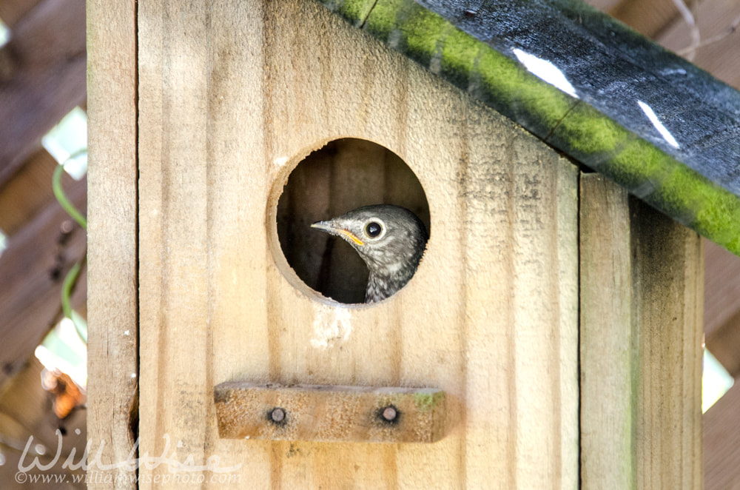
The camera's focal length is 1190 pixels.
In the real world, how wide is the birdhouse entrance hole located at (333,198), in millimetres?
41mm
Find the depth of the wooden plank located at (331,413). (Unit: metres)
0.253m
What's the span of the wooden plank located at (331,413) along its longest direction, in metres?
0.049m
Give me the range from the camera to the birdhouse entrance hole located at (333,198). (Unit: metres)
0.323m
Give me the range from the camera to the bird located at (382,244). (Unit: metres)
0.313m
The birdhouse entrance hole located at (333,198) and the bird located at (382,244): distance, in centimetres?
2.0cm
